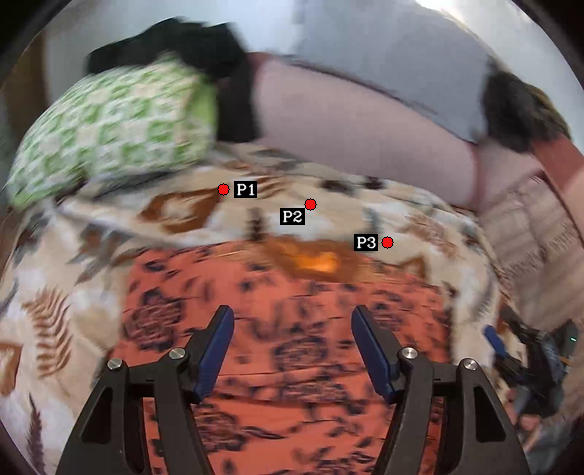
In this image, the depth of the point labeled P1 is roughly 35.9 centimeters.
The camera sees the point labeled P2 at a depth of 38.9 centimeters.
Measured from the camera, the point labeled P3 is 39.1 centimeters away.
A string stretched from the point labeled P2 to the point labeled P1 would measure 15.4 centimeters.
